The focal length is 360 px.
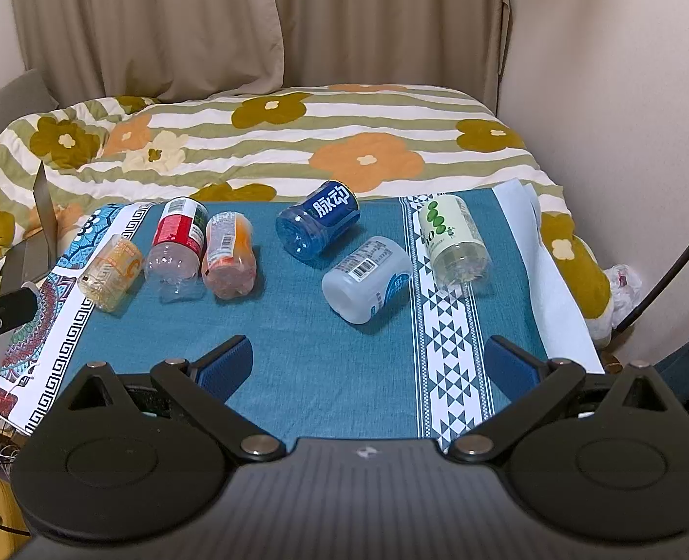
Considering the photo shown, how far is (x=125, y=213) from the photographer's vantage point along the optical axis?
1.640ft

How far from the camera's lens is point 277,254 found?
0.426m

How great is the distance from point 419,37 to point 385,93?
37.5 cm

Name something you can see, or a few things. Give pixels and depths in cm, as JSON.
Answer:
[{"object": "blue worktop", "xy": [312, 368], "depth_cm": 32.9}]

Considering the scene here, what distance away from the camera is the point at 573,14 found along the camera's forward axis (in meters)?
0.653

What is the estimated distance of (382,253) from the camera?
1.117 ft

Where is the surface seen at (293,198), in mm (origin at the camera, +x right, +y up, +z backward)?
(-116, 182, -796)

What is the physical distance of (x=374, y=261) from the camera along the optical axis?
0.334 meters

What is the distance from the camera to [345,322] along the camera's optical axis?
0.361m

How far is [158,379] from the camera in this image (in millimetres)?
80

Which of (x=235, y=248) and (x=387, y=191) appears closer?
(x=235, y=248)

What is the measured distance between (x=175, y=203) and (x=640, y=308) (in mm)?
736

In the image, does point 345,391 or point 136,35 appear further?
point 136,35

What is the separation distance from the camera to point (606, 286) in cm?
53.5

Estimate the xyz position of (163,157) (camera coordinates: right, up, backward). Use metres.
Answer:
(-0.564, 0.366, -0.981)

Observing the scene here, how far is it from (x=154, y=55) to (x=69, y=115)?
45.4cm

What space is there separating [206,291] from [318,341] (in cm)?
14.6

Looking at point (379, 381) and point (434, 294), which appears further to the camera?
point (434, 294)
